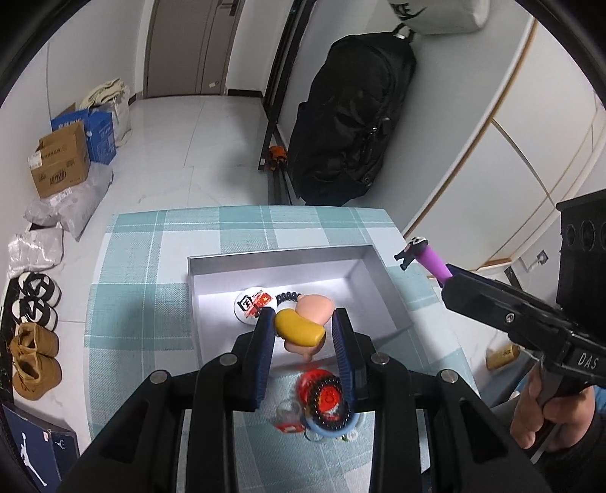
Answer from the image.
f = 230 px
<question>which one is more distant the point at (x=400, y=83) or the point at (x=424, y=353)</question>
<answer>the point at (x=400, y=83)</answer>
<question>What's the z-distance of the point at (x=152, y=105) from the camera in centimeters?</question>
<answer>roughly 136.9 centimeters</answer>
<question>Please give distance of the point at (x=175, y=128) from the point at (x=259, y=391). (in centimeters)</question>
<answer>roughly 165.4 centimeters</answer>
<question>Depth estimate for the point at (x=259, y=391), please. (in centimeters)</question>
<answer>roughly 6.8 centimeters</answer>
<question>quick check: the point at (x=362, y=377) or the point at (x=175, y=128) closer to cam?</question>
<answer>the point at (x=362, y=377)</answer>
<question>how far between the point at (x=362, y=377) and the point at (x=152, y=105)
(in centimeters)</question>
<answer>roughly 228.6 centimeters</answer>
<question>distance from camera to the point at (x=218, y=161) in centimeters?</question>
<answer>roughly 107.2 centimeters</answer>
<question>Work out how far the point at (x=400, y=83) is from the point at (x=424, y=353). (in centimeters)</question>
<answer>roughly 45.7 centimeters</answer>
